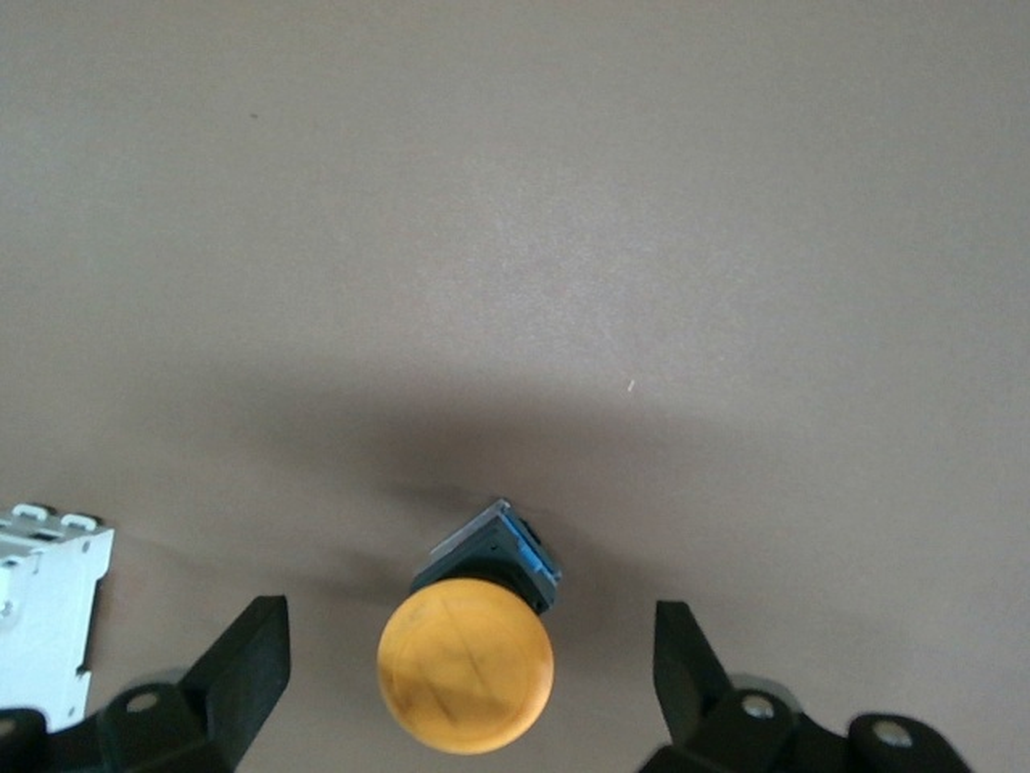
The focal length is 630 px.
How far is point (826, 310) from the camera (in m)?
0.204
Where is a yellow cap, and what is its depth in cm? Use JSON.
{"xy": [467, 659], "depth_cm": 13.4}
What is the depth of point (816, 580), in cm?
20.9
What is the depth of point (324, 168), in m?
0.205
